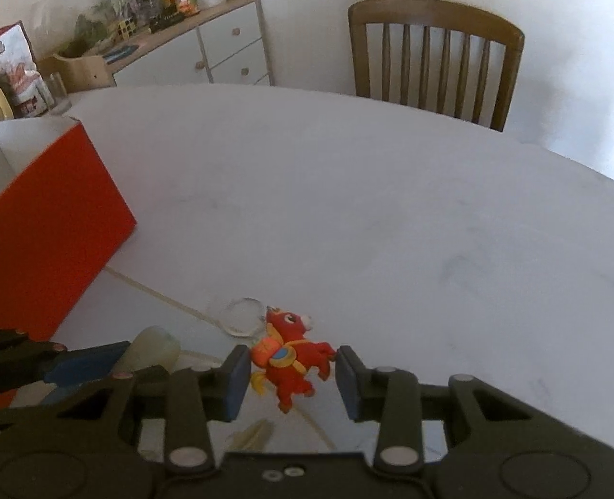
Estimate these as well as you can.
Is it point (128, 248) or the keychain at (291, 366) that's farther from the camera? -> point (128, 248)
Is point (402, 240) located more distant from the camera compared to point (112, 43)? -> no
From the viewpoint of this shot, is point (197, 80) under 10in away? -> no
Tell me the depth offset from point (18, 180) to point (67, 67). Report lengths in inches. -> 15.8in
